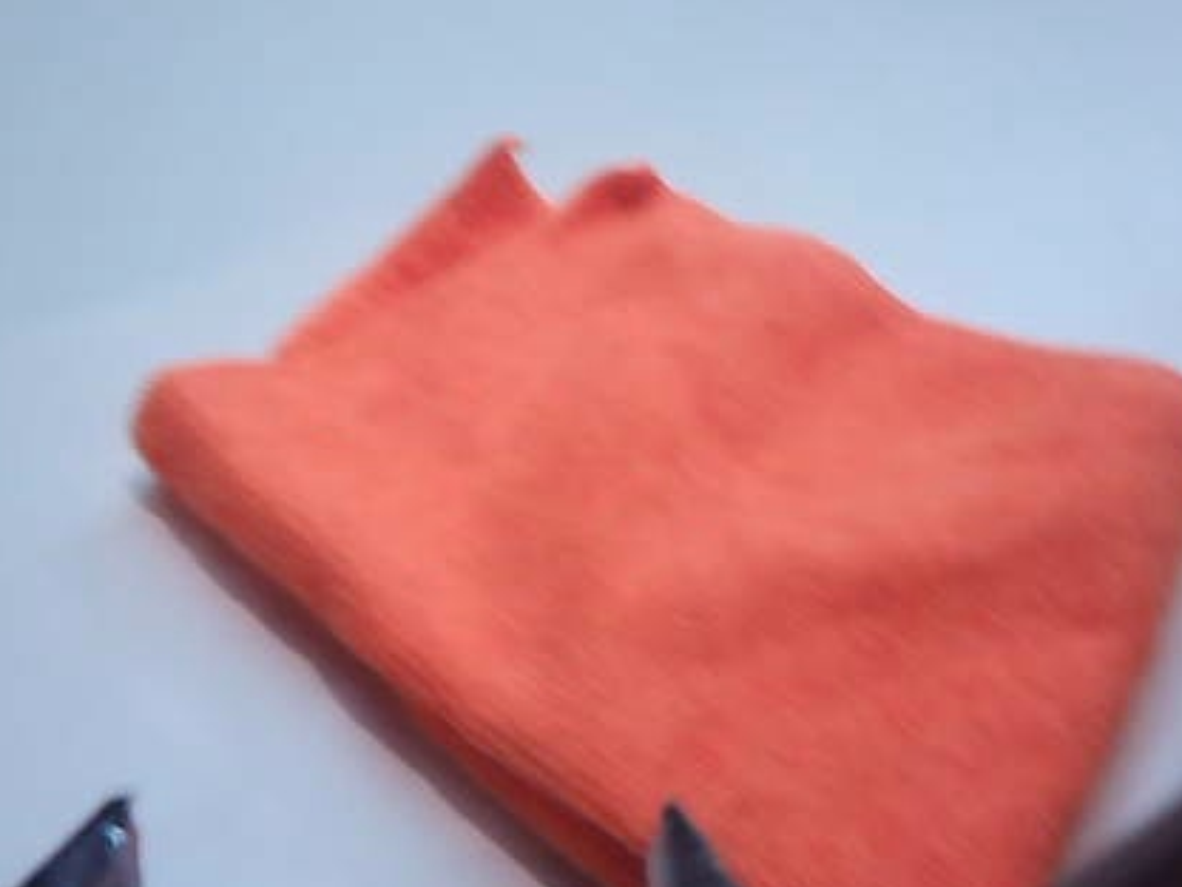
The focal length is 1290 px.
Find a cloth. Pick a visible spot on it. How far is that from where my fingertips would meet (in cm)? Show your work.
Where the fingertips would meet: at (389, 856), depth ≈ 9.5 cm
Cloth: at (720, 538), depth ≈ 23.6 cm
Forward = object depth - fingertip depth = 23.6 - 9.5 = 14.1 cm
Right of the fingertips ≈ 4.7 cm
Down from the fingertips ≈ -0.1 cm
Total distance = √(forward² + right² + down²) = √(14.1² + 4.7² + (-0.1)²) = 14.9 cm
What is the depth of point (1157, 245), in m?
0.335
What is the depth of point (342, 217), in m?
0.343
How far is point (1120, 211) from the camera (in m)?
0.347
